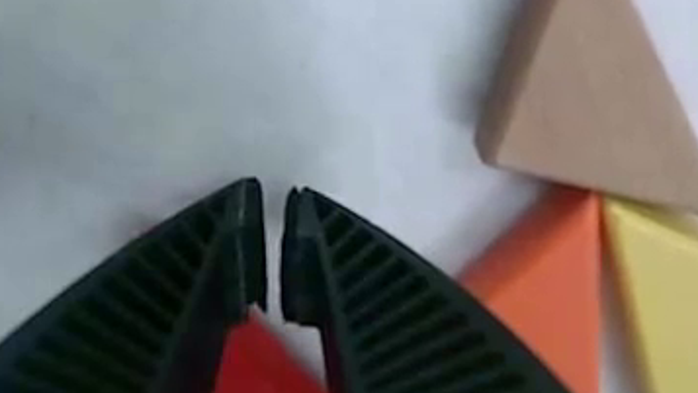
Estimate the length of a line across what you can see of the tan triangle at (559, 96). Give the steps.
Actual size: about 2.5 cm
Endpoints: (475, 136), (658, 51)
Size in pixels = sqrt((658 - 475)^2 + (136 - 51)^2) = 202 px
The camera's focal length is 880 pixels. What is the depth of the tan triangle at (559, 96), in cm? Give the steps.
Depth = focal length * actual size / size in pixels = 880 * 2.5 / 202 = 10.9 cm
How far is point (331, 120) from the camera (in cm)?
12.0
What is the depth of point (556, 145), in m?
0.111
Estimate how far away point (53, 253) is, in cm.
13.1
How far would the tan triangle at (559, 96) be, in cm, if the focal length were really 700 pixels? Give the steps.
Depth = focal length * actual size / size in pixels = 700 * 2.5 / 202 = 8.7 cm
